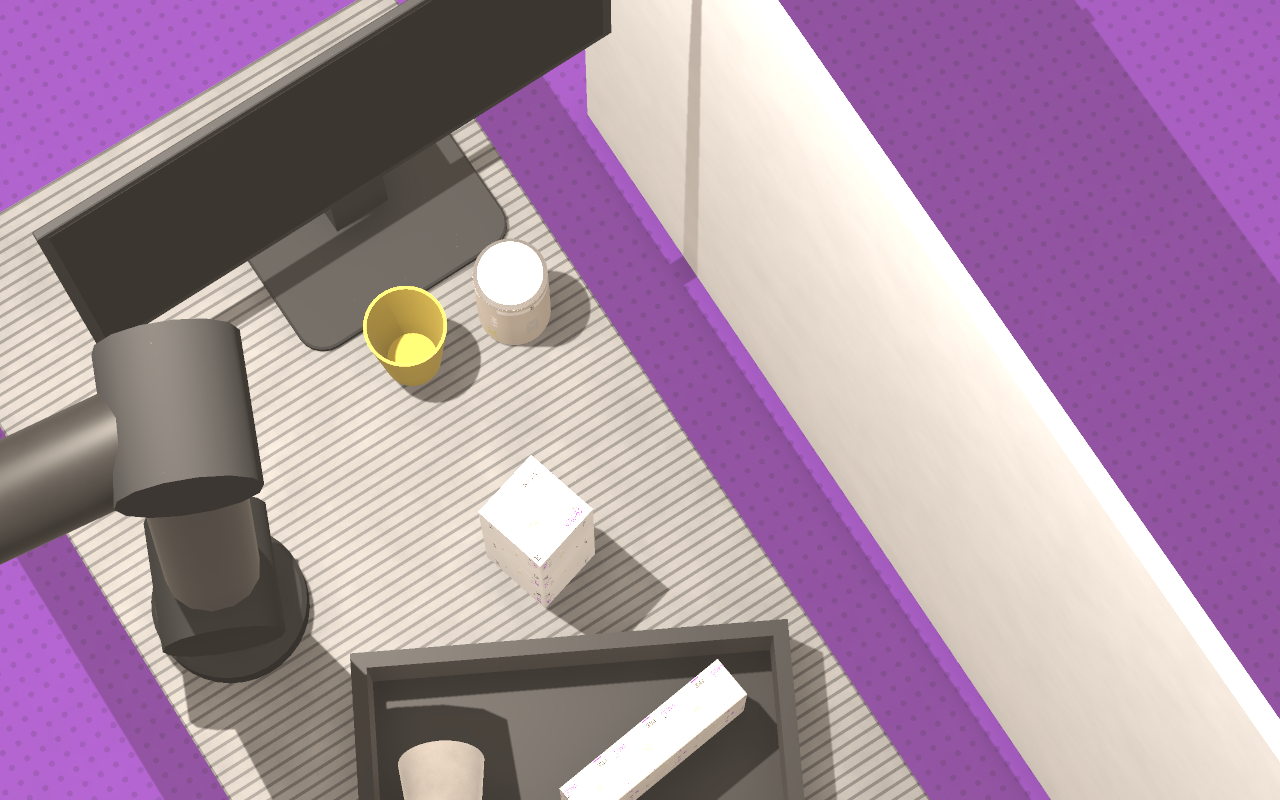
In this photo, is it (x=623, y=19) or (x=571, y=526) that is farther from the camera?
(x=623, y=19)

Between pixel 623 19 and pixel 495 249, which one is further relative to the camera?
pixel 623 19

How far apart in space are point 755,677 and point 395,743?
1.059 ft

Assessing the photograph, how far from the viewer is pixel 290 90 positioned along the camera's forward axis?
2.622 metres

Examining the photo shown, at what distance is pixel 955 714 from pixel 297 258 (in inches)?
41.01

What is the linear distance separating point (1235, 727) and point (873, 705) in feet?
3.118

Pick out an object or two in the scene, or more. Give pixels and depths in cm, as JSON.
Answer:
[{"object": "box", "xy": [538, 531], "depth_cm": 277.9}, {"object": "cup", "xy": [406, 333], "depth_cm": 300.9}]

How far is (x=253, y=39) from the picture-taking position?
152.15 inches

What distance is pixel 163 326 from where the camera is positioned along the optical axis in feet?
7.468

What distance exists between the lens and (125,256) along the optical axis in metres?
2.723

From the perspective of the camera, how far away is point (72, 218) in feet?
8.471

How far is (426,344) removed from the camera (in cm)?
300.8

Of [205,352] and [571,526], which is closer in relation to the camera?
[205,352]

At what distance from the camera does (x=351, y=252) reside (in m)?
3.023

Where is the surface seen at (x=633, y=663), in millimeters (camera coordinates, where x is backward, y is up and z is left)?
(-2937, -233, 6)

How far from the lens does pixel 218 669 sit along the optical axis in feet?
9.520

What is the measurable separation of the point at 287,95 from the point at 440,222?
0.422m

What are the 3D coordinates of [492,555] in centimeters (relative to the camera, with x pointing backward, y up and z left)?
(-293.0, -13.7, 13.0)
